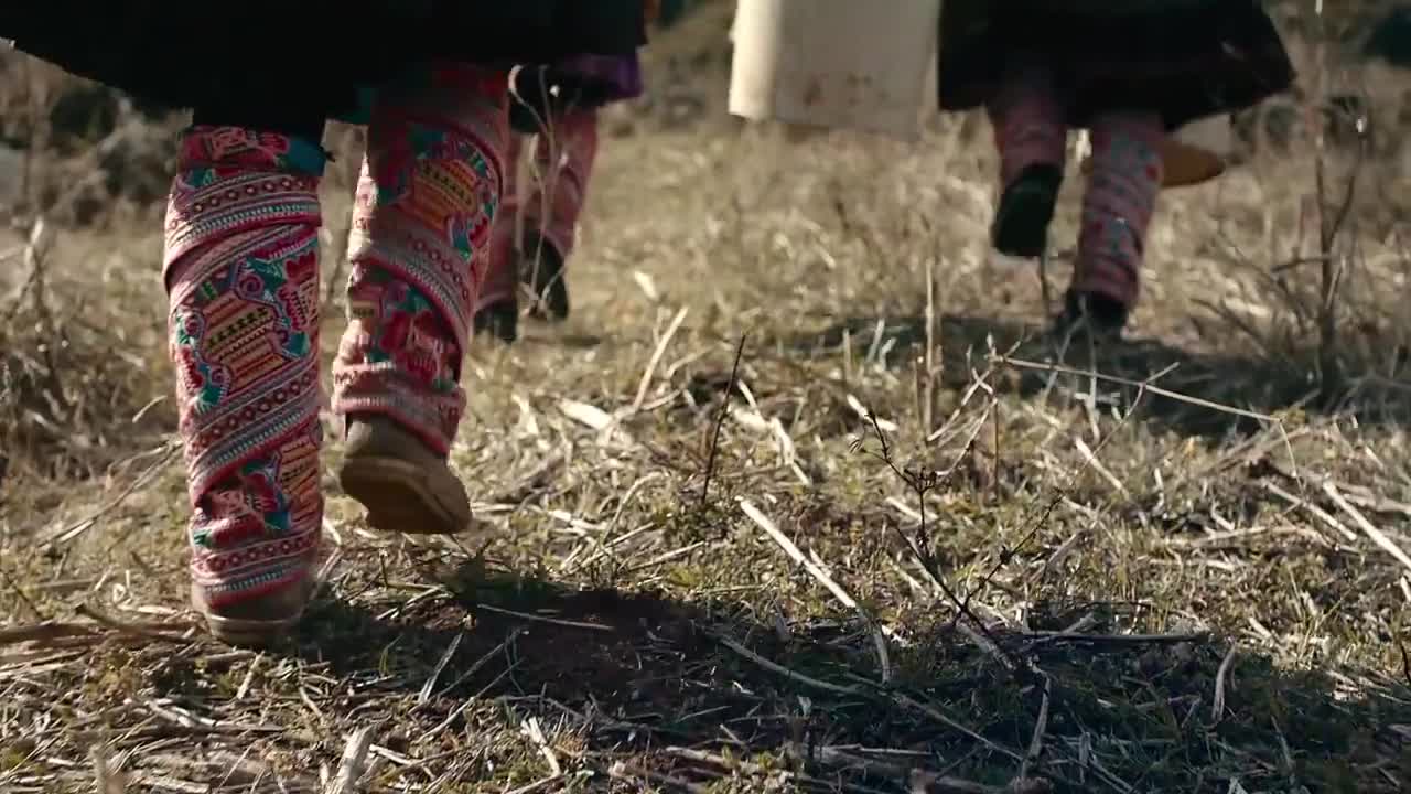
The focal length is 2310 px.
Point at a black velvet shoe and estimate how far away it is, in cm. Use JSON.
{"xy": [1027, 212], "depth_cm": 297.5}
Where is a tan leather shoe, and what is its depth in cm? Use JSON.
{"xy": [401, 481], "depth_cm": 198.1}
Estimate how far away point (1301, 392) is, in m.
2.878
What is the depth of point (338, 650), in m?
2.066
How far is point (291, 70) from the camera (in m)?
1.999
